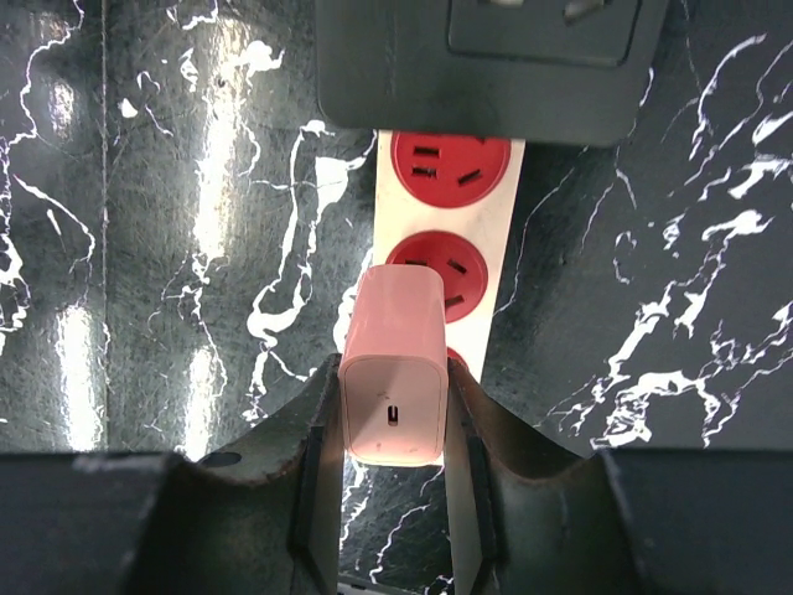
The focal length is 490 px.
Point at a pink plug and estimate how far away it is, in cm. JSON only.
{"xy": [392, 371], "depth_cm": 11.6}
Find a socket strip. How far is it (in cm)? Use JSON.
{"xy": [403, 216], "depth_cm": 16.2}
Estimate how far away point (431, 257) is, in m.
0.17
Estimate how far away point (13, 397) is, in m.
0.26
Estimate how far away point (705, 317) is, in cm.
20.4
